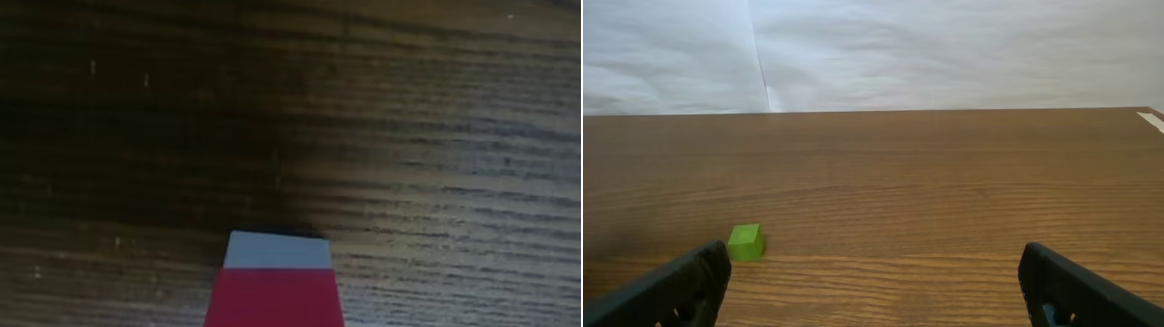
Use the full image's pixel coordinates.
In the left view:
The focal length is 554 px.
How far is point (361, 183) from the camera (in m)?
0.14
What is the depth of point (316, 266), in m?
0.14
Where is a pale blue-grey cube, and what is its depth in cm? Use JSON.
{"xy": [280, 251], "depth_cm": 14.0}
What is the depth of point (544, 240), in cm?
14.6
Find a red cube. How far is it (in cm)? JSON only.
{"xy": [273, 307], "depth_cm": 10.8}
